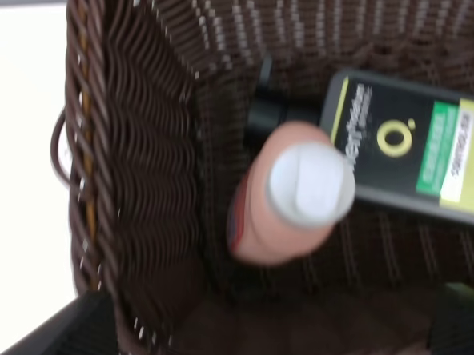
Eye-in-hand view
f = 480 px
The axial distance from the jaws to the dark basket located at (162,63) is 15.2 centimetres.
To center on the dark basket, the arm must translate left.
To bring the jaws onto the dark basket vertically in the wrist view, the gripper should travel 3.6 centimetres up.
